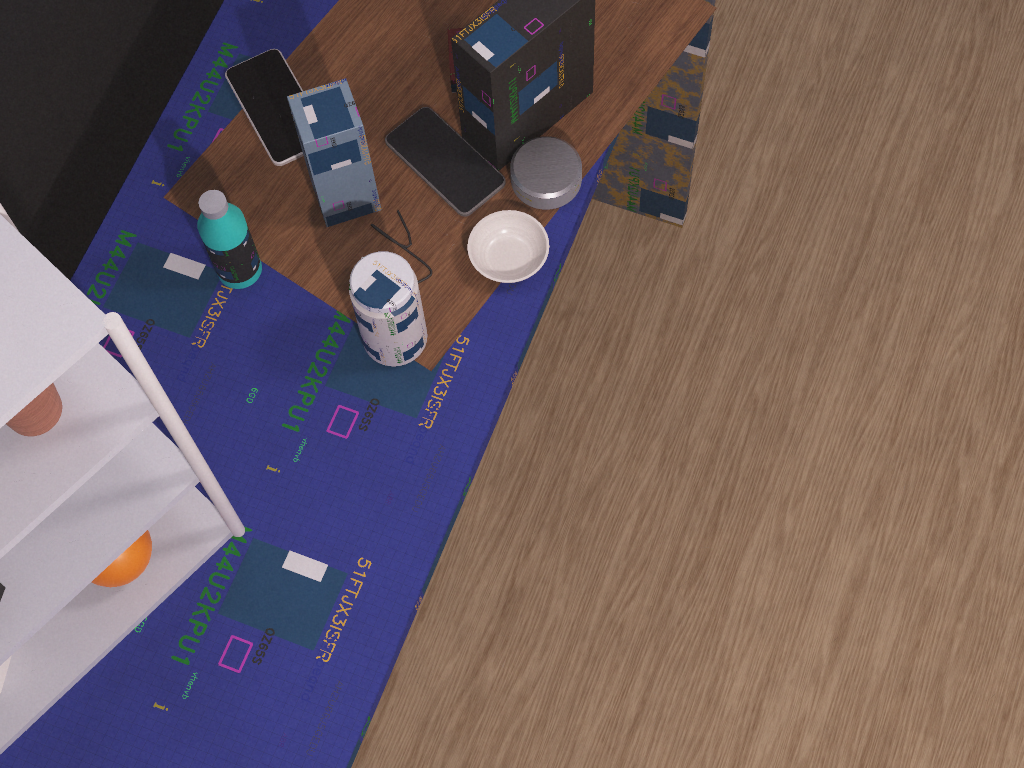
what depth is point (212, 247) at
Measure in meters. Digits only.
1.82
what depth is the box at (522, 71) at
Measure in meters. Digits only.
1.82
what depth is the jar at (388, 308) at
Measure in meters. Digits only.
1.73
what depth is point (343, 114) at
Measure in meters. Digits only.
1.78
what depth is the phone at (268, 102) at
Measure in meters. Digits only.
2.00
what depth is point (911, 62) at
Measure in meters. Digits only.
3.10
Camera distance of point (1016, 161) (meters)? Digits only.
3.00
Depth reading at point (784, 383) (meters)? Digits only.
2.84
